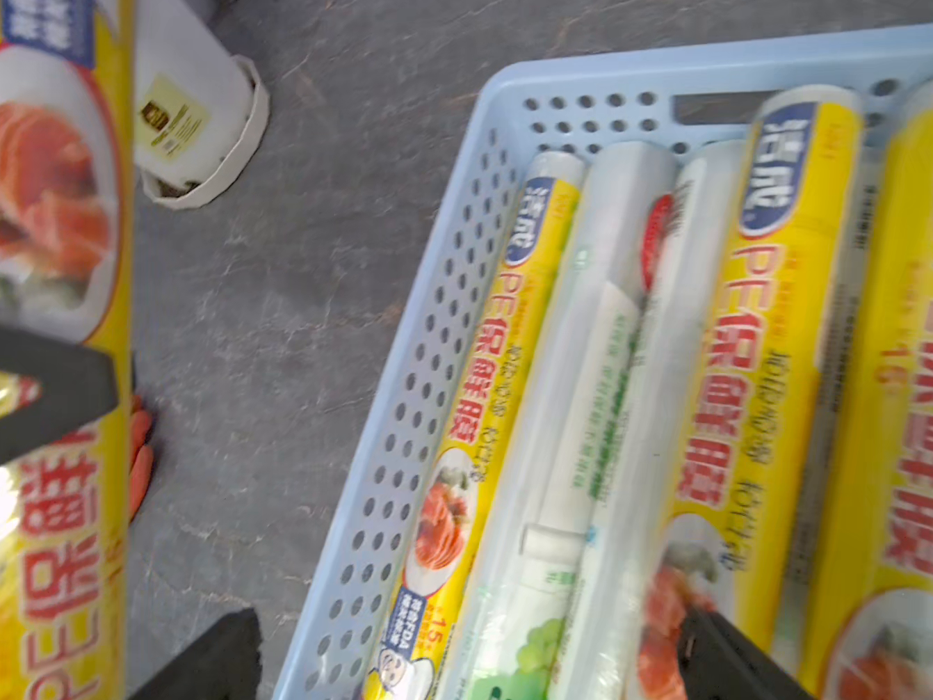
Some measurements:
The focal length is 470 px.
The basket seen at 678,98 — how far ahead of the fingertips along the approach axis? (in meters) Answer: 0.201 m more.
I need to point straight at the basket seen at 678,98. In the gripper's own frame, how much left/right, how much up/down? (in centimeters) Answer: It's 10.3 cm right and 10.1 cm up.
